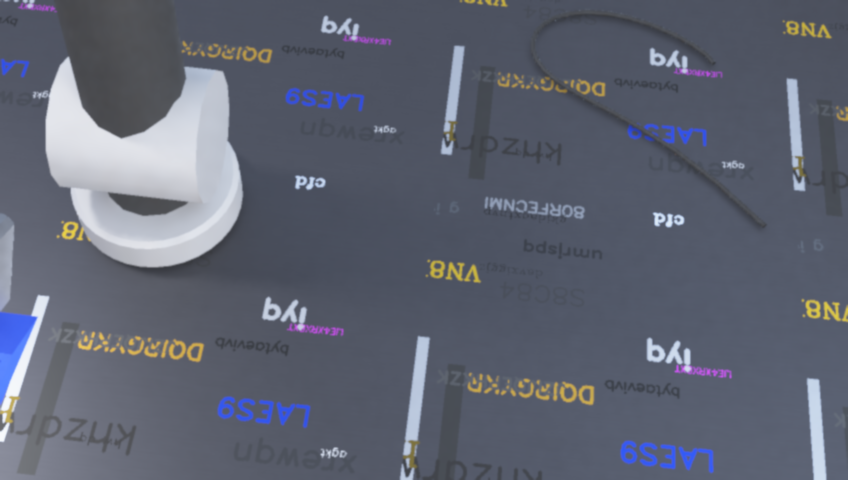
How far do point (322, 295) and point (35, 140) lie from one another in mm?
289

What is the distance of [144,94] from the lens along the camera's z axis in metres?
0.842

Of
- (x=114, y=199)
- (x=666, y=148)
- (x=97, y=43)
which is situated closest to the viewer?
(x=97, y=43)

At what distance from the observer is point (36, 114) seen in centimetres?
104.4

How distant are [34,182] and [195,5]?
230 millimetres

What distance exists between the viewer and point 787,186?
1023 millimetres

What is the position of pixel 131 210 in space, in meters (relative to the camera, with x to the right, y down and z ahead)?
(-0.228, -0.023, 0.948)

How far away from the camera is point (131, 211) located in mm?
949

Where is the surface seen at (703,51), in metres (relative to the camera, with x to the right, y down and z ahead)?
(0.252, -0.170, 1.096)

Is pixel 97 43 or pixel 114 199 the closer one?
pixel 97 43

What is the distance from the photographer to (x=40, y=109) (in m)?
1.047

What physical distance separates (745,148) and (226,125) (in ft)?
1.443

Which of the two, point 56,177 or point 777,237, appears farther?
point 777,237

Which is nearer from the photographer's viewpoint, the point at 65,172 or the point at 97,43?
the point at 97,43

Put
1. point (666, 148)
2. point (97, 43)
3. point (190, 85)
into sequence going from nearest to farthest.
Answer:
point (97, 43) → point (190, 85) → point (666, 148)

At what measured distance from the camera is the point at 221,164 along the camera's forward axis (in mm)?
956

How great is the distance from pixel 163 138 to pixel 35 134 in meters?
0.219

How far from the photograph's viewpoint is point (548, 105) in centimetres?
106.3

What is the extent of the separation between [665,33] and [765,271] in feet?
0.845

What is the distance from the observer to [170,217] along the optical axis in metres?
0.949

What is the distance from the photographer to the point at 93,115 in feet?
2.830

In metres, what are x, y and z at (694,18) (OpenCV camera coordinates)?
(0.250, -0.204, 1.123)

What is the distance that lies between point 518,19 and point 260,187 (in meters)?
0.294
